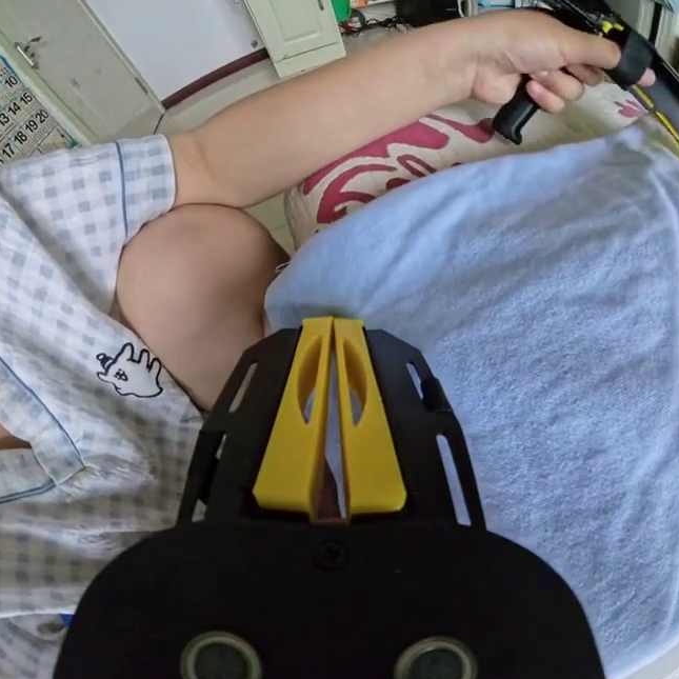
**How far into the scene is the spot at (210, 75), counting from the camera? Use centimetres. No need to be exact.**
About 171 centimetres.

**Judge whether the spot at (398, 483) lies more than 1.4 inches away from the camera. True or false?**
true

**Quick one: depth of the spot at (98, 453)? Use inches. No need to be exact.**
Approximately 7 inches.

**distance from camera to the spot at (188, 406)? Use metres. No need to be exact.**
0.25 metres or so.

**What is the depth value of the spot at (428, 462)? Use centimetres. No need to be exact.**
7 centimetres, roughly.

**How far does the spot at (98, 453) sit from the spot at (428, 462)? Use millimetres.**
They're about 241 millimetres apart.

